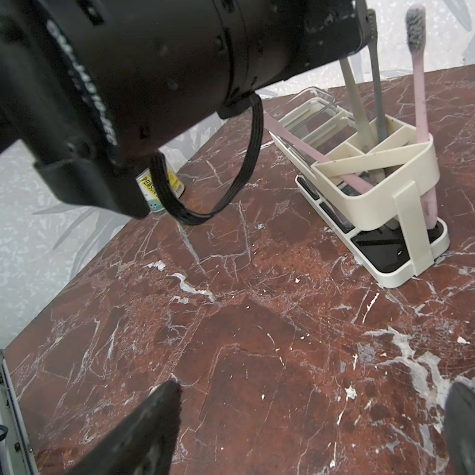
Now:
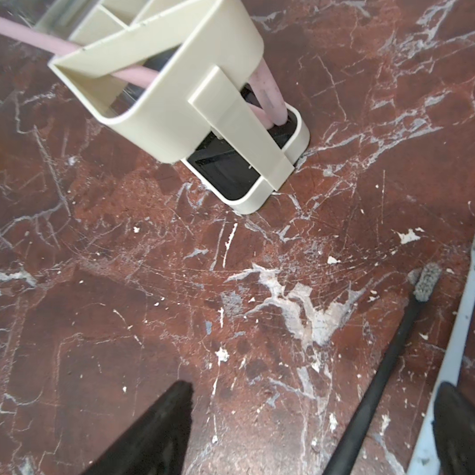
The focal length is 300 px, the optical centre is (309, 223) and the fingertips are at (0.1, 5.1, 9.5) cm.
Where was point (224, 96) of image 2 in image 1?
[411, 199]
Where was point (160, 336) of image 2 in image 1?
[300, 363]
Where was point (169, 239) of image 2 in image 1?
[321, 293]
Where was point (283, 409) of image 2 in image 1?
[402, 457]
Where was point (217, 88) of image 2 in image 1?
[409, 193]
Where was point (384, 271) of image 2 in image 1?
out of view
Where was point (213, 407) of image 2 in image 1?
[335, 435]
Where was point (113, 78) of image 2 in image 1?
[340, 178]
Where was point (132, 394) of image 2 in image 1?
[267, 403]
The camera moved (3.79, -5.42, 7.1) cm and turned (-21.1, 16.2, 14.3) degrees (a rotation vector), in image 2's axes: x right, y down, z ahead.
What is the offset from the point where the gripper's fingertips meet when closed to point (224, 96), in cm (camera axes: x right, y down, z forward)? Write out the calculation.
In image 1: (411, 199)
Lens distortion: small
Without the rotation = (411, 199) rotated by (21.1, -16.2, -14.3) degrees = (305, 67)
Shift in x = 305 - 224 = 81 px
Pixels from centre = 305 - 309 = -4 px
Depth = (focal length * move right - pixels from centre * move ahead) / shift = (300 * 3.79 - (-4) * 7.1) / 81 = (1137 - (-28.4)) / 81 = 1165.4 / 81 = 14.4 cm
Right of the camera: about -4.1 cm
Down from the camera: about -5.7 cm
From the fingertips = (right, down, depth) - fingertips = (-4.1, -5.7, 14.4) - (0.1, 5.1, 9.5) = (-4.2, -10.8, 4.9) cm
Would closing now pinch that exact spot? no
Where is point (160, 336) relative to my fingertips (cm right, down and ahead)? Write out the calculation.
In image 1: (300, 363)
Lens distortion: small
Without the rotation = (300, 363) rotated by (21.1, -16.2, -14.3) degrees = (237, 255)
Shift in y = 255 - 336 = -81 px
Pixels from centre = 255 - 223 = 32 px
Depth = (focal length * move down - pixels from centre * move ahead) / shift = (300 * (-5.42) - 32 * 7.1) / (-81) = (-1626 - 227.2) / (-81) = -1853.2 / (-81) = 22.9 cm
Right of the camera: about -11.4 cm
Down from the camera: about 8.1 cm
From the fingertips = (right, down, depth) - fingertips = (-11.4, 8.1, 22.9) - (0.1, 5.1, 9.5) = (-11.5, 3.0, 13.4) cm
Would closing now pinch that exact spot? no
